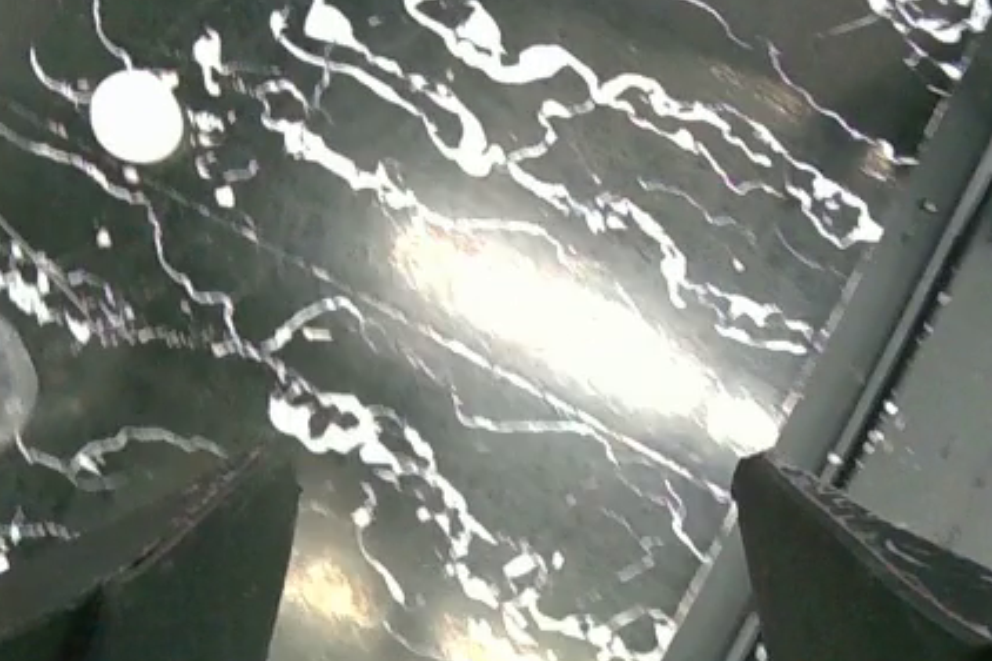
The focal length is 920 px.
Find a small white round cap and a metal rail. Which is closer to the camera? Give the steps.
Small white round cap: at (137, 116), depth ≈ 35.3 cm
Metal rail: at (903, 314), depth ≈ 43.1 cm
Compare the depths: 35.3 < 43.1
Answer: small white round cap
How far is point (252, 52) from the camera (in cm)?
36.2
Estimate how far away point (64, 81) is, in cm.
34.9
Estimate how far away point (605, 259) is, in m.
0.396
